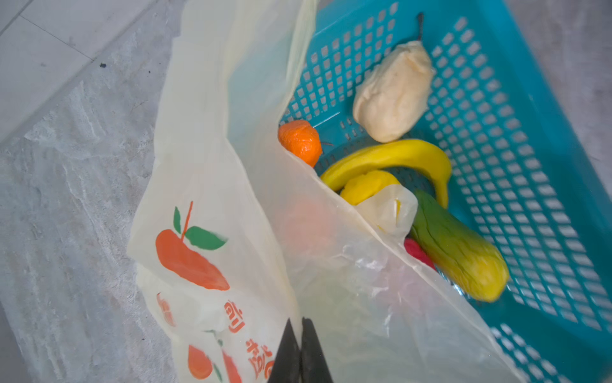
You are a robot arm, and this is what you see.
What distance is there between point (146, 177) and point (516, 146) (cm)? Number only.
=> 42.5
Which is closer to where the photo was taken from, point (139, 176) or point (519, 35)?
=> point (519, 35)
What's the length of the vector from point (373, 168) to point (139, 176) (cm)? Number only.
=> 32.9
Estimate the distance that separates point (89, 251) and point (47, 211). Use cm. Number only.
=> 10.1
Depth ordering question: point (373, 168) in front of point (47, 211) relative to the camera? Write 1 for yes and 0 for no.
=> 1
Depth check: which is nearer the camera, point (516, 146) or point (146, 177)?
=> point (516, 146)
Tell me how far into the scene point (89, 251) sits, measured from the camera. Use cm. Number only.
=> 33.8
